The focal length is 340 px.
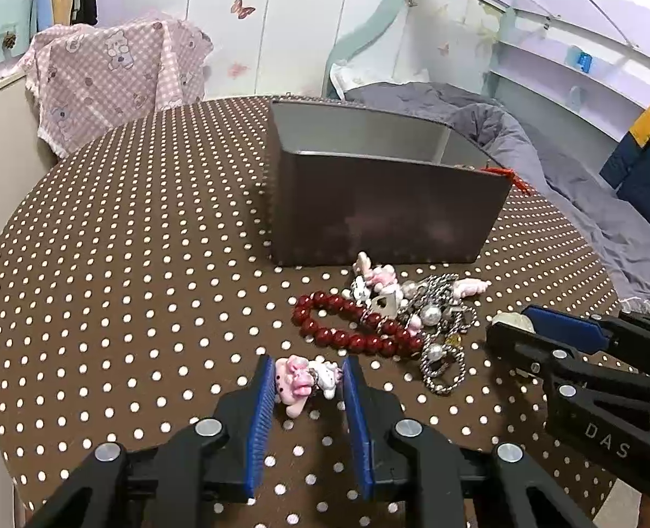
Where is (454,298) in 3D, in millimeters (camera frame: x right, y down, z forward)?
(72, 18, 176)

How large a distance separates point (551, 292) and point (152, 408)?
26.2 cm

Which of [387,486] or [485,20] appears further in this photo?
[485,20]

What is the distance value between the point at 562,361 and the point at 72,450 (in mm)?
196

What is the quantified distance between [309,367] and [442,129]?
21.7 centimetres

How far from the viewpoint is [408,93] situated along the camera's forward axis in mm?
1469

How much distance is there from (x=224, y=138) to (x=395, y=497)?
32.7 centimetres

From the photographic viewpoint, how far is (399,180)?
16.3 cm

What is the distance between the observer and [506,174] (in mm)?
175

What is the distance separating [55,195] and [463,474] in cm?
30.4

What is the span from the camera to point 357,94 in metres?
1.458

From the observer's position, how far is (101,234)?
0.178 metres

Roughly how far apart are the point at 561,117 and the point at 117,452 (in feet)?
7.047

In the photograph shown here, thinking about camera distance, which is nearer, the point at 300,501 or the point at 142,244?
the point at 300,501

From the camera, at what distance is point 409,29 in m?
1.558

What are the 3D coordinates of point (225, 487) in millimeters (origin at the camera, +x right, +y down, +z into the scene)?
(-21, 48, 58)

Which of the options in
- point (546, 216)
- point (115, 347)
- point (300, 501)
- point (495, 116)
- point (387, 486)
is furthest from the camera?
point (495, 116)

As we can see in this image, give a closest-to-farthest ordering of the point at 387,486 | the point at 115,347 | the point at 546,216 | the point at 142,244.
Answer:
the point at 387,486 < the point at 115,347 < the point at 142,244 < the point at 546,216

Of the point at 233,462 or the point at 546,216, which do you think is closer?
the point at 233,462

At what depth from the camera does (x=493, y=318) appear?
169 mm

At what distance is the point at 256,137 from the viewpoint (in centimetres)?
32.2

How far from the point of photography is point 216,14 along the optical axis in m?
1.259

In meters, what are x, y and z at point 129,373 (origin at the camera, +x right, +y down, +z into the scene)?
(-0.082, 0.045, 0.118)
